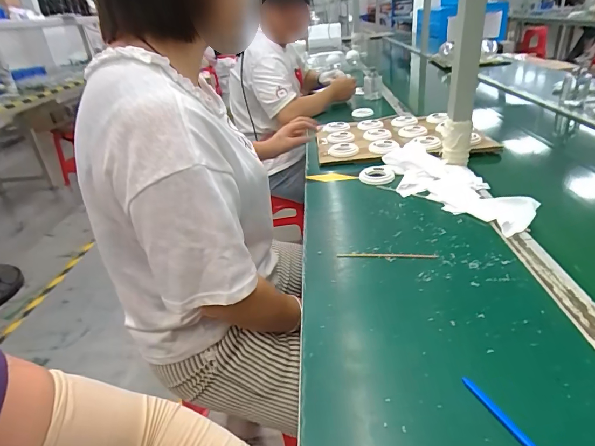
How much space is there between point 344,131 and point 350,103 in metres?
0.61

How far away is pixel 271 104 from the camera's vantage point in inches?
56.07

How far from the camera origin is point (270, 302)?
1.895ft

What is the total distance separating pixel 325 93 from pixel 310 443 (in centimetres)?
141.5

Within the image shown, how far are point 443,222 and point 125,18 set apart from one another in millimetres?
590

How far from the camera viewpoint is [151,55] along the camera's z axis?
487 millimetres

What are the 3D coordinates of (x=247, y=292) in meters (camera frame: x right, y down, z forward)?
(-0.067, 0.094, 0.526)

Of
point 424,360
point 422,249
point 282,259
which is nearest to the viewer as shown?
point 424,360

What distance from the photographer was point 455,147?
0.84 m

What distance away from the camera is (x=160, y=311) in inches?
24.32

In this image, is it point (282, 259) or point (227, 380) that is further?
point (282, 259)

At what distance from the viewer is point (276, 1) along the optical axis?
1.40 meters

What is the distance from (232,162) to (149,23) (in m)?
0.23

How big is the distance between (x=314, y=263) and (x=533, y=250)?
1.048 ft

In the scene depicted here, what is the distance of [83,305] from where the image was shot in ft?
6.31

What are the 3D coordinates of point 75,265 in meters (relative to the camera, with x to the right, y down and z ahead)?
(-1.197, 0.231, 2.099)

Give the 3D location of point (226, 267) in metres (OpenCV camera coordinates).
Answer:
(-0.091, 0.057, 0.500)

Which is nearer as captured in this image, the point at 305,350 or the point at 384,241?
the point at 305,350

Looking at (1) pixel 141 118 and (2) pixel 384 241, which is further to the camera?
(2) pixel 384 241

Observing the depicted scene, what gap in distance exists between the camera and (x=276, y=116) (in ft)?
4.67

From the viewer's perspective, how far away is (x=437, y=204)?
725 millimetres

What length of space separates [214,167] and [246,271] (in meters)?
0.14

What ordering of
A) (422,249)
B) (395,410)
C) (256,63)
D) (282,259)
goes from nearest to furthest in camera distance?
(395,410), (422,249), (282,259), (256,63)
